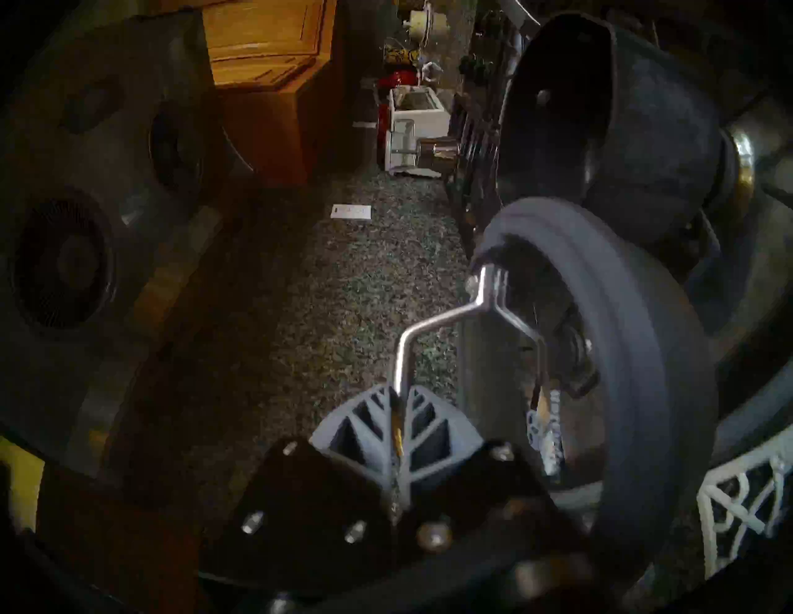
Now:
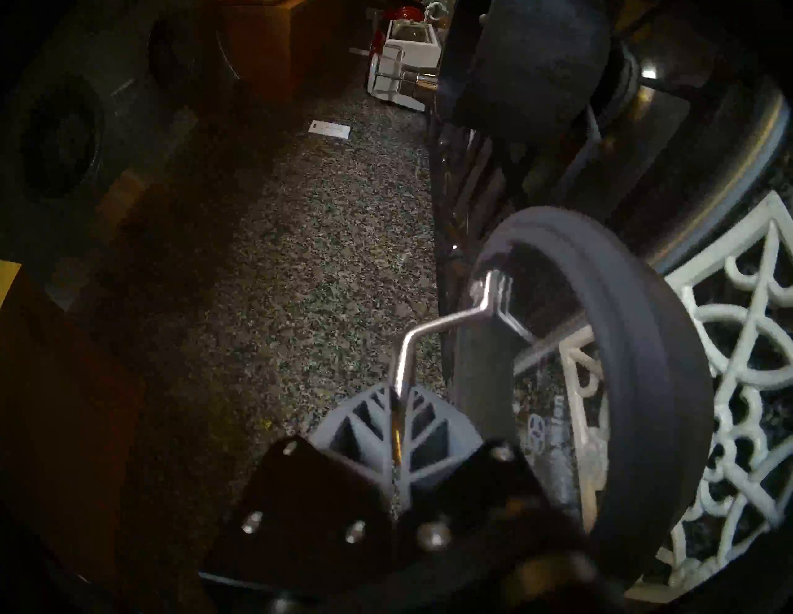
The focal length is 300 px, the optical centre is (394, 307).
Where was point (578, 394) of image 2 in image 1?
[709, 530]
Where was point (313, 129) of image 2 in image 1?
[334, 214]
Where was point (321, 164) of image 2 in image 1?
[349, 250]
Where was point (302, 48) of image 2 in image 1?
[310, 131]
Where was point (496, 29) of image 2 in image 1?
[620, 136]
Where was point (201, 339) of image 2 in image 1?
[252, 472]
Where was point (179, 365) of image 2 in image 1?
[232, 506]
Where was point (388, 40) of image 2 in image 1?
[395, 112]
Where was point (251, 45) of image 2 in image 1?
[259, 135]
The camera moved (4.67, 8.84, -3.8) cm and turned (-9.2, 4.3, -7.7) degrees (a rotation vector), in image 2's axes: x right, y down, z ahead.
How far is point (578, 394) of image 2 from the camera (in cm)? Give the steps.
In image 1: (709, 530)
Lens distortion: too large to triangulate
Depth by eye ~ 20.0 cm
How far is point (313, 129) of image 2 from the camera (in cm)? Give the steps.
In image 1: (334, 214)
Lens distortion: too large to triangulate
Depth by eye ~ 80.2 cm
